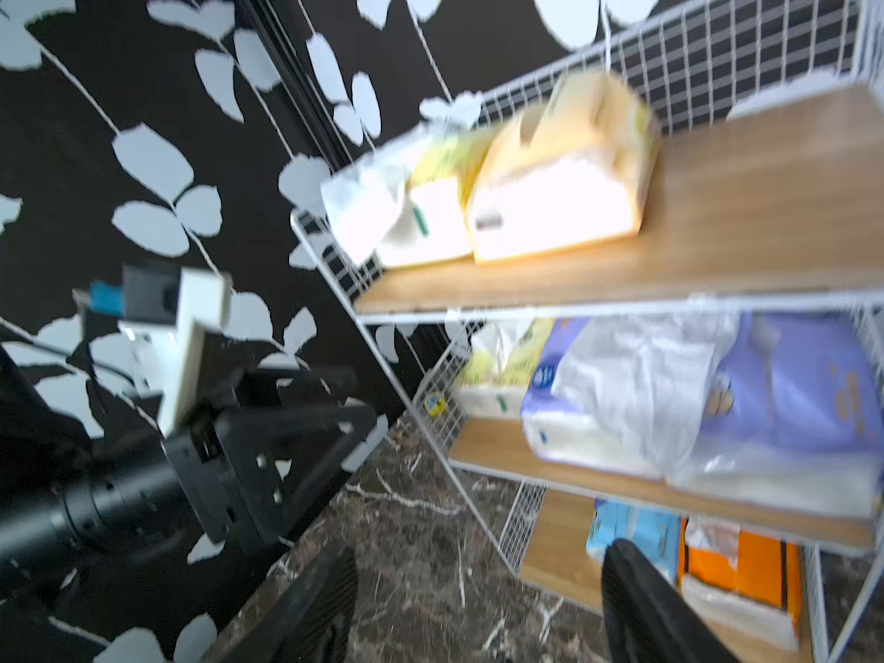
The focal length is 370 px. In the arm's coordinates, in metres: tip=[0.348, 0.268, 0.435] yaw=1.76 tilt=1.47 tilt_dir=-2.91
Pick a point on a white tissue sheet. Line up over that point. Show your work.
White tissue sheet: at (635, 371)
Going straight down, the gripper lands at: (486, 569)
Gap right in the picture ≈ 0.074 m
Gap up in the picture ≈ 0.127 m
Picture right, in the arm's axes = (cos(yaw), sin(yaw)) = (cos(1.76), sin(1.76)) = (-0.188, 0.982)
Picture up, in the arm's axes = (-sin(yaw), cos(yaw)) = (-0.982, -0.188)
Move = gap right * picture right + gap up * picture up = 0.074 * (-0.188, 0.982) + 0.127 * (-0.982, -0.188) = (-0.139, 0.049) m
Goal = tip + move = (0.348, 0.268) + (-0.139, 0.049) = (0.209, 0.317) m
Distance to move = sqrt((-0.139)^2 + 0.049^2) = 0.147 m
Lined up before moving (within 0.02 m)? 0.147 >= 0.02, so no
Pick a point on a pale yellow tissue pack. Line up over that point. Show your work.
Pale yellow tissue pack: at (562, 183)
Going straight down, the gripper lands at: (486, 569)
Gap right in the picture ≈ 0.060 m
Gap up in the picture ≈ 0.137 m
Picture right, in the arm's axes = (cos(yaw), sin(yaw)) = (cos(1.76), sin(1.76)) = (-0.188, 0.982)
Picture up, in the arm's axes = (-sin(yaw), cos(yaw)) = (-0.982, -0.188)
Move = gap right * picture right + gap up * picture up = 0.060 * (-0.188, 0.982) + 0.137 * (-0.982, -0.188) = (-0.146, 0.033) m
Goal = tip + move = (0.348, 0.268) + (-0.146, 0.033) = (0.202, 0.301) m
Distance to move = sqrt((-0.146)^2 + 0.033^2) = 0.150 m
Lined up before moving (within 0.02 m)? 0.150 >= 0.02, so no
